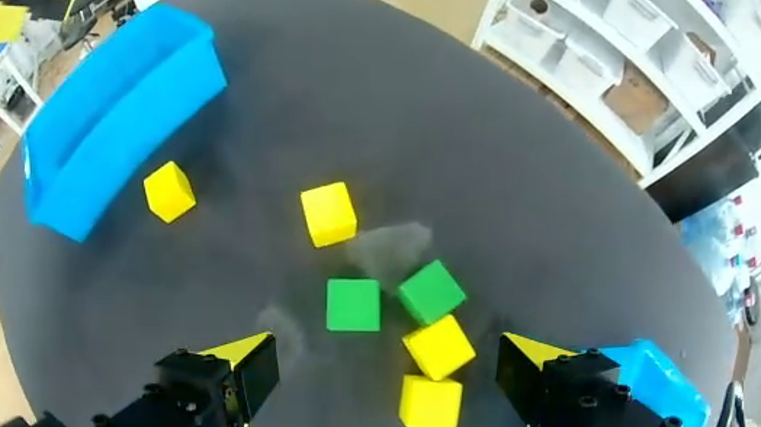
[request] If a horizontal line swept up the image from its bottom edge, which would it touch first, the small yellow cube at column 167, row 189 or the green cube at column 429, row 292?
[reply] The green cube.
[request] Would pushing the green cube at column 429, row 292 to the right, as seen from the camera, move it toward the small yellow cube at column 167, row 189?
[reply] No.
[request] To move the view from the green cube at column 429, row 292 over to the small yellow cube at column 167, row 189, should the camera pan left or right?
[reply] Left.
